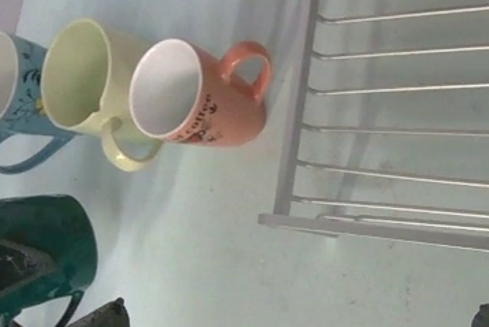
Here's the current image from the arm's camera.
How long do you think the pink mug at <197, 107> is?

I'd guess 9.6cm.

Which sits closer to the camera, the dark teal mug at <41, 220> or the pink mug at <197, 107>, in this frame?

The pink mug is nearer.

Before I pick it up, is the pink mug at <197, 107> wider than 10cm?

no

